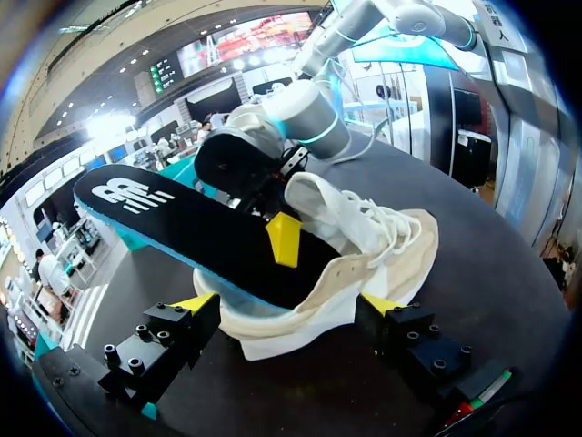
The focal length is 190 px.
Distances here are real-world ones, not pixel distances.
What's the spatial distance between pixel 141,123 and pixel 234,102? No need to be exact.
approx. 141 inches
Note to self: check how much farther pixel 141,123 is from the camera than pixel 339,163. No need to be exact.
approx. 163 inches
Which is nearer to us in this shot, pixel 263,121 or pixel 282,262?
pixel 282,262
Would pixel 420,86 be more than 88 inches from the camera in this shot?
no
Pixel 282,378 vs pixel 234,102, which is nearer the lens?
pixel 282,378
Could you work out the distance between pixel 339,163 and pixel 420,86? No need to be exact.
approx. 69 inches
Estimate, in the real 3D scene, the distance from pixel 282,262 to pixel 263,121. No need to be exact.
approx. 9 inches
